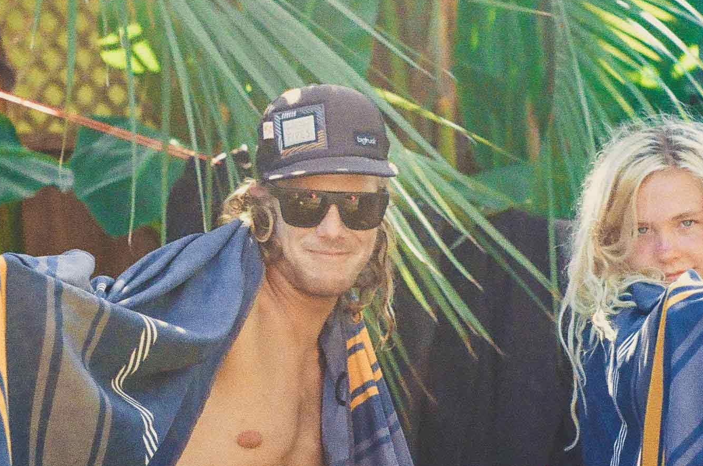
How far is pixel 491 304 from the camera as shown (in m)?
3.43

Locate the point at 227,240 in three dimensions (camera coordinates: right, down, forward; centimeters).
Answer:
(-21, 1, 240)

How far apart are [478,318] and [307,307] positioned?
1.01m

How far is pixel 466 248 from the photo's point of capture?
3.50 m

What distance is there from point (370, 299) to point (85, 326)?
683 millimetres

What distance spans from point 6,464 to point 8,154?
2.04 m

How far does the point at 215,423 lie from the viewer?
2.34m

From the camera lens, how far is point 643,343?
216cm

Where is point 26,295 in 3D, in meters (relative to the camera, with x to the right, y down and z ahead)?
(-0.46, 0.09, 1.98)

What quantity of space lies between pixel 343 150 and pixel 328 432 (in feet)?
1.68

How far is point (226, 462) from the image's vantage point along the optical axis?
234 cm

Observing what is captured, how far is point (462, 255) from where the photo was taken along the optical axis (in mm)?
3491

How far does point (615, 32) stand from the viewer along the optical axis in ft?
11.5

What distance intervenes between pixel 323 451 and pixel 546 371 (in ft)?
3.20

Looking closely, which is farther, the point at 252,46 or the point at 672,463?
the point at 252,46

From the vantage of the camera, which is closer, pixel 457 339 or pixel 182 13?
pixel 182 13

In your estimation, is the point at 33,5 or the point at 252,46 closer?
the point at 252,46

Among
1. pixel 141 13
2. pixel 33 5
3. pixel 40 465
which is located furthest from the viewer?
pixel 33 5

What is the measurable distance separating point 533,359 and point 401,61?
5.23 feet

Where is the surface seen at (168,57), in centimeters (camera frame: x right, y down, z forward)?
(-37, -35, 286)

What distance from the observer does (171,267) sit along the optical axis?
233 cm

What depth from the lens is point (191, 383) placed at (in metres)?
2.23

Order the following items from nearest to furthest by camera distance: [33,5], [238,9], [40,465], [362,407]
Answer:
[40,465], [362,407], [238,9], [33,5]
